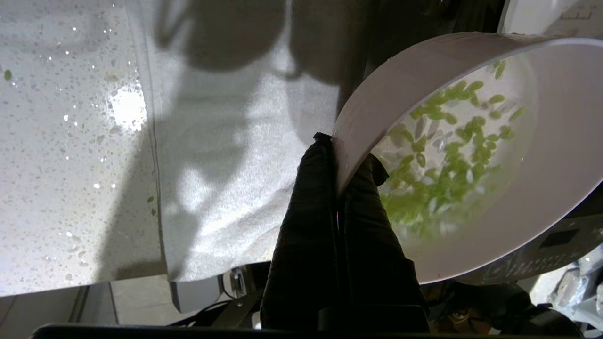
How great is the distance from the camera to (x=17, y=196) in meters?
0.28

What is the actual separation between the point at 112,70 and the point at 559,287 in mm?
1065

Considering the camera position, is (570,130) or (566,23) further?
(566,23)

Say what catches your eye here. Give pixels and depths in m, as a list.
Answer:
- speckled counter (70,141): 0.280 m

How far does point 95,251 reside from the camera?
33.2 cm

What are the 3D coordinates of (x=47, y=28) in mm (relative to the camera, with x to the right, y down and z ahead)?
(-201, -117, 242)

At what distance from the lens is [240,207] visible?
14.70 inches

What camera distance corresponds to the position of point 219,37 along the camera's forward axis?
0.952 ft

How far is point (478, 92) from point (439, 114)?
0.02 metres

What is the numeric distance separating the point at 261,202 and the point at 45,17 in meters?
0.26

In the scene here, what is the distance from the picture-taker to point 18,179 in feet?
0.91

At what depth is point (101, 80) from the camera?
27.0 centimetres

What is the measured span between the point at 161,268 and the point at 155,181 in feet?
0.38

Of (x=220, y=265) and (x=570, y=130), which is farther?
(x=220, y=265)

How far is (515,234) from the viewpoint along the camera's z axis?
0.523ft

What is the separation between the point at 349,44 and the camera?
0.33 m

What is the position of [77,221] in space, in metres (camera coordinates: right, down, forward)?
(-0.229, 0.047, 0.311)

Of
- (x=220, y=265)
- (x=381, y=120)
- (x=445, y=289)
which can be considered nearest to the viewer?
(x=381, y=120)
